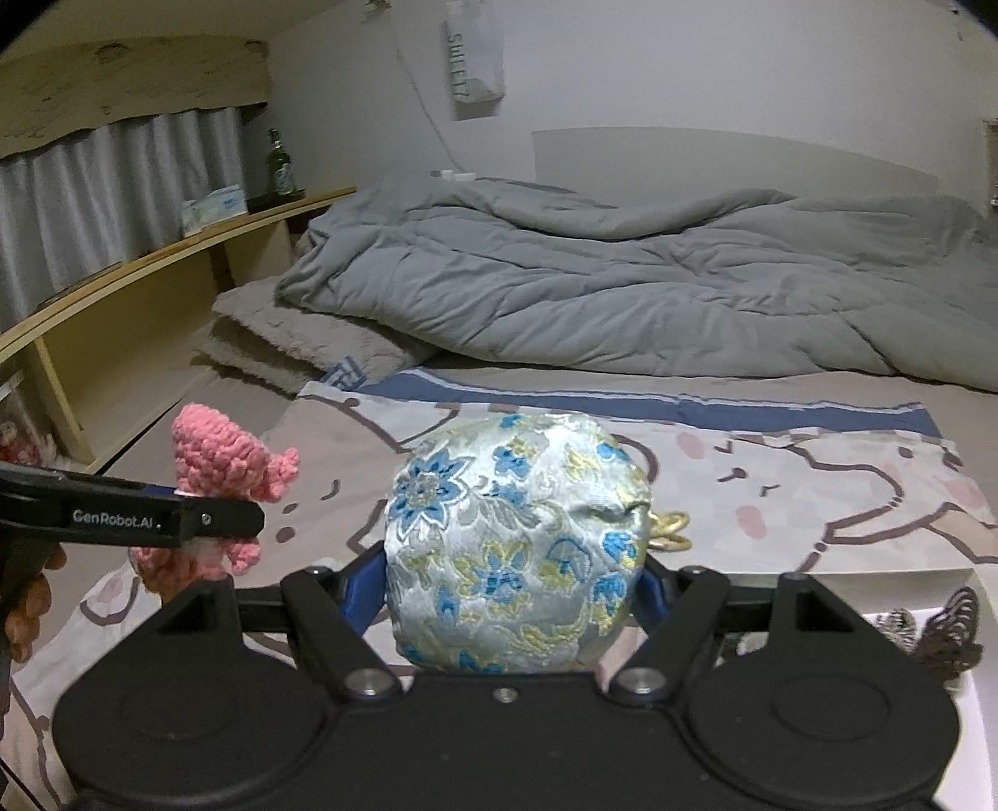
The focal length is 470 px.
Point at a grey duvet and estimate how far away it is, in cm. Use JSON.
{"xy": [753, 282], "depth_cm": 70.2}
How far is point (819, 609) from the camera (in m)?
0.071
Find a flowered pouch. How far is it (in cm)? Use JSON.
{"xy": [518, 536], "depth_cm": 10.5}
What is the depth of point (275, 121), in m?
1.152
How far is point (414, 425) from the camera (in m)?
0.619
